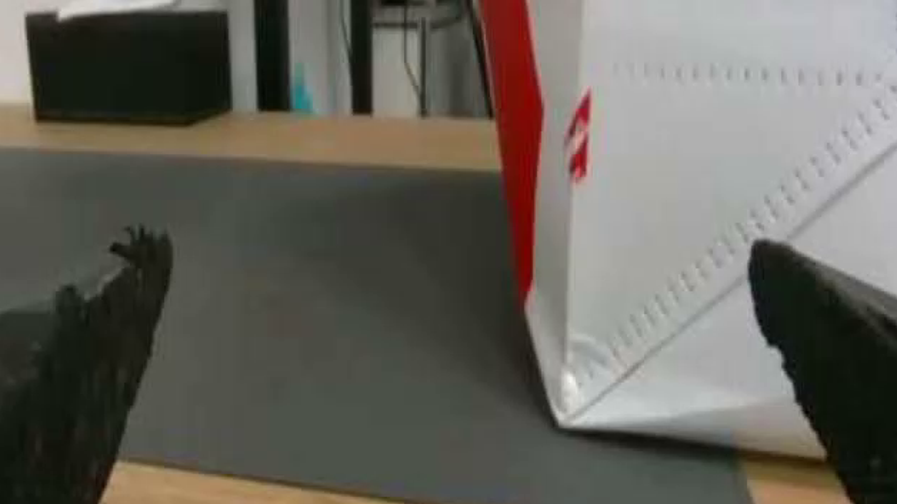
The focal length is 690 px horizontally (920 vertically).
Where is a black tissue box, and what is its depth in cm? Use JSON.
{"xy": [144, 66], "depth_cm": 77.9}
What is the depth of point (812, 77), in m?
0.221
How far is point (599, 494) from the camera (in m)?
0.247
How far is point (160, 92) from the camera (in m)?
0.785
